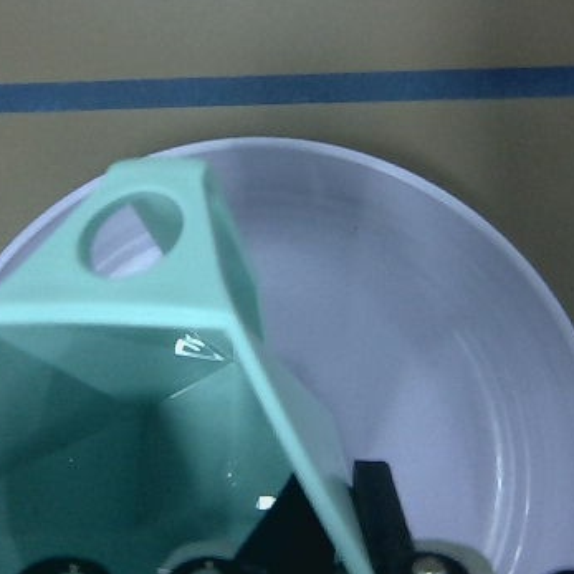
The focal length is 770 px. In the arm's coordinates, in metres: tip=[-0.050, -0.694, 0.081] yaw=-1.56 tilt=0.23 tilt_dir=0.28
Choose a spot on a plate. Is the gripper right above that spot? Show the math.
Plate: pixel (444, 359)
Spot straight below the gripper: (330, 509)
Gap right in the image ~ 0.035 m
Gap up in the image ~ 0.027 m
Image right, in the arm's axes = (cos(yaw), sin(yaw)) = (cos(-1.56), sin(-1.56)) = (0.011, -1.000)
Image up, in the arm's axes = (-sin(yaw), cos(yaw)) = (1.000, 0.011)
Move = gap right * image right + gap up * image up = 0.035 * (0.011, -1.000) + 0.027 * (1.000, 0.011) = (0.027, -0.035) m
Target = tip + move = (-0.050, -0.694) + (0.027, -0.035) = (-0.023, -0.729) m
Distance to move = sqrt(0.027**2 + (-0.035)**2) = 0.044 m
Lined up (within 0.02 m)? 0.044 >= 0.02, so no
